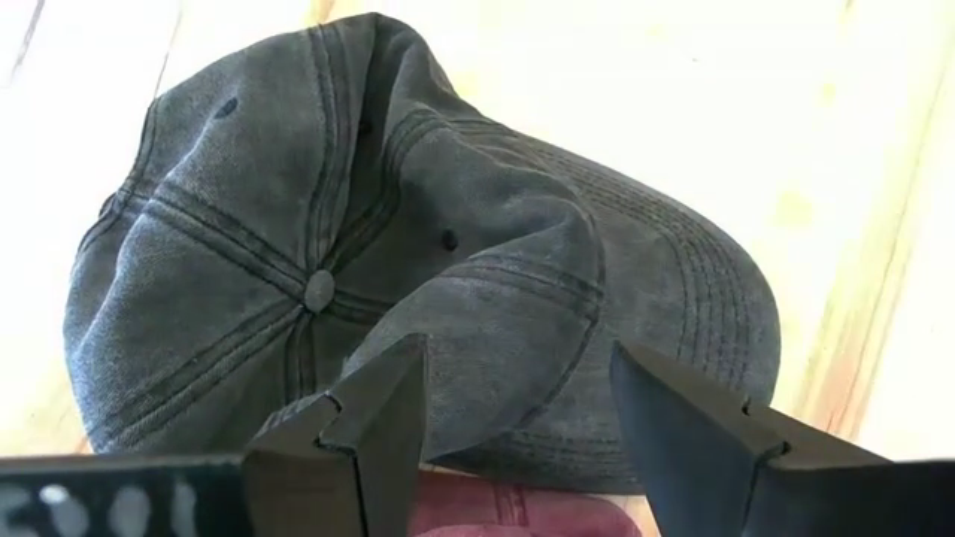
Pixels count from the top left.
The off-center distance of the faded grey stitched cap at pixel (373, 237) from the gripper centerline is 49 mm left.
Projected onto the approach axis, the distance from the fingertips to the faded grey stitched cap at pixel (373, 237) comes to 71 mm.
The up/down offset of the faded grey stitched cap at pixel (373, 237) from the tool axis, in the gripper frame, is 8 mm up.
